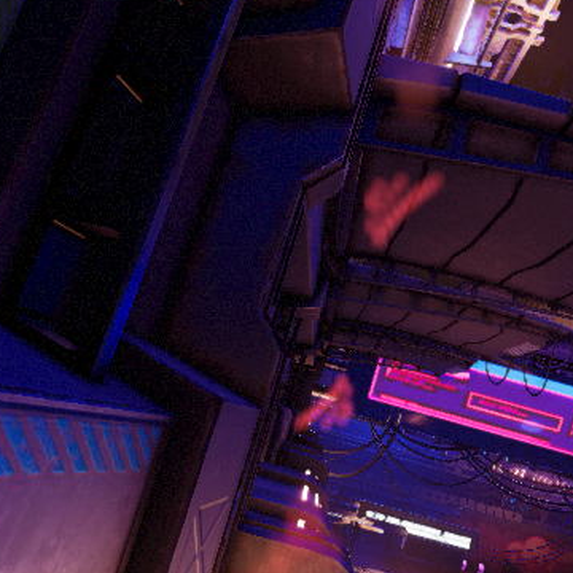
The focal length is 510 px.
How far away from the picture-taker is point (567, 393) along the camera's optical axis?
21316 millimetres

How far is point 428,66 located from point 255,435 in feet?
9.31

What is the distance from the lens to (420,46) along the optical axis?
26.3ft

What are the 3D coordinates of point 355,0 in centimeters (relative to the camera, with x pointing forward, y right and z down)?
(217, 30, -117)

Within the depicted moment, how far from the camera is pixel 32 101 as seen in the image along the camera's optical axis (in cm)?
180

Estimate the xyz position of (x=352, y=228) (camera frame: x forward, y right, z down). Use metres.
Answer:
(6.37, 0.86, -0.71)

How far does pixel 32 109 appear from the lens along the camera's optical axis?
1.79 metres

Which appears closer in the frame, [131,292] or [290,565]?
[131,292]

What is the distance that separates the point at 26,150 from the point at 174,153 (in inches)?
17.4

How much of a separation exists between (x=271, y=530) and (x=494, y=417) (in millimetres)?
22304

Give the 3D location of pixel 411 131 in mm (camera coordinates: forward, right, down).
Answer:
(4117, 1035, -1247)

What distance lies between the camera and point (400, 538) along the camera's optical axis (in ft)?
139

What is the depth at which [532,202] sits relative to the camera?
4.66 meters

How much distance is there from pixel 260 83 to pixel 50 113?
0.97m

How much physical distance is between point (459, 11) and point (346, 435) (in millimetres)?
39039

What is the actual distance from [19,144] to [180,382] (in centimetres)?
90

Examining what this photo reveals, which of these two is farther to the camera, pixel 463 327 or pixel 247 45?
pixel 463 327

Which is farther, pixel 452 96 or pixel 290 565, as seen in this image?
pixel 452 96

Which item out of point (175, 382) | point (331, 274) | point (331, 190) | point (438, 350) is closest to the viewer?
point (175, 382)

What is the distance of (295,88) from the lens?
2.44m

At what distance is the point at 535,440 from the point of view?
21.6 meters

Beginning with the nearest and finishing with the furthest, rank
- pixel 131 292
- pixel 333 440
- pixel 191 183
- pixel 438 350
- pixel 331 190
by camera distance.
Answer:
pixel 131 292
pixel 191 183
pixel 331 190
pixel 438 350
pixel 333 440

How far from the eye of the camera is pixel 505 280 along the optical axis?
22.4 ft
